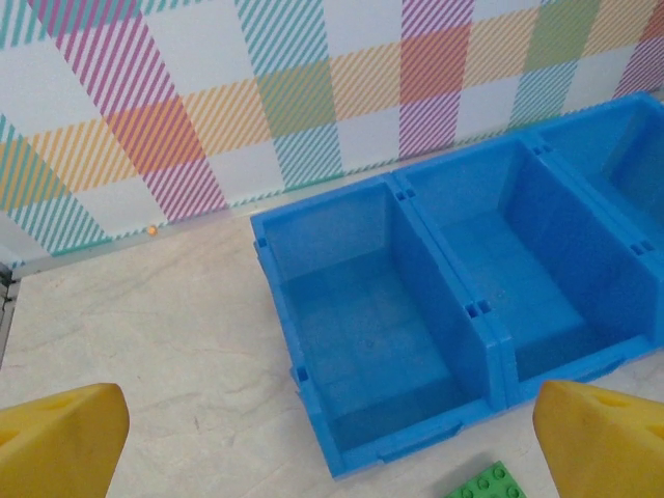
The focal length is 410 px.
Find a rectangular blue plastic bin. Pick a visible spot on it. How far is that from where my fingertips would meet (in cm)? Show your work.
Where the fingertips would meet: at (329, 404), depth ≈ 9.3 cm
Rectangular blue plastic bin: at (395, 355), depth ≈ 41.7 cm
Forward = object depth − fingertip depth = 41.7 − 9.3 = 32.4 cm
Right of the fingertips ≈ 7.1 cm
Down from the fingertips ≈ 7.2 cm
Total distance = √(forward² + right² + down²) = √(32.4² + 7.1² + 7.2²) = 33.9 cm
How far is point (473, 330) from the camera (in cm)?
31.3
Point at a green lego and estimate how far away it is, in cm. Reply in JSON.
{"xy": [494, 482], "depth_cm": 33.1}
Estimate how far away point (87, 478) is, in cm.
8.0
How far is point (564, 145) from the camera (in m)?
0.458
